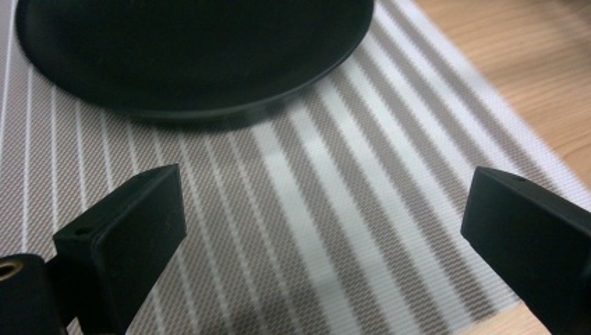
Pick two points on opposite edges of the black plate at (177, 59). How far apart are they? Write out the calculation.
Physical size ~ 16.3 cm
Edges: (31, 60), (342, 60)
Size in pixels = 342 - 31 = 311 px
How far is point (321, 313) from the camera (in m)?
0.124
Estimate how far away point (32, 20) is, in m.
0.175
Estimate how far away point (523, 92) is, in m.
0.187
